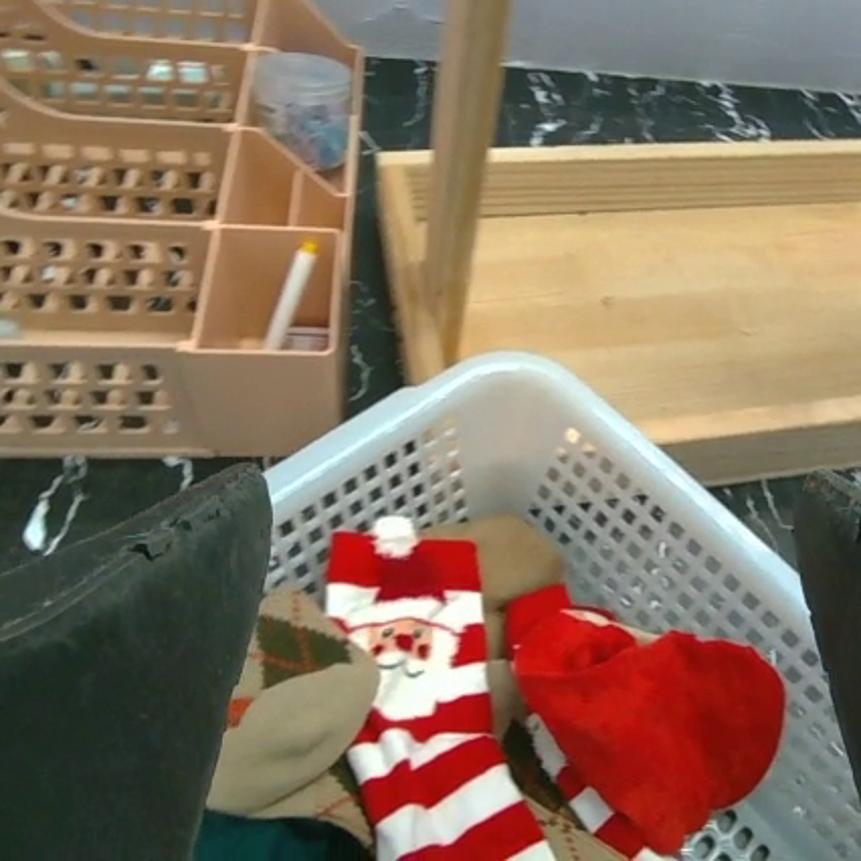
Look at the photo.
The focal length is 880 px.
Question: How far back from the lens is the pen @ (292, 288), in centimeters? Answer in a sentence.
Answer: The camera is separated from the pen @ (292, 288) by 44.9 cm.

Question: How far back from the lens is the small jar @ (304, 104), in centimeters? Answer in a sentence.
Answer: The camera is separated from the small jar @ (304, 104) by 51.7 cm.

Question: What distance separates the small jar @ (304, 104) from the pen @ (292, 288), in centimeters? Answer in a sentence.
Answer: A string stretched from the small jar @ (304, 104) to the pen @ (292, 288) would measure 13.6 cm.

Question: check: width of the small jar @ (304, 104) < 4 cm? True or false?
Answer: False.

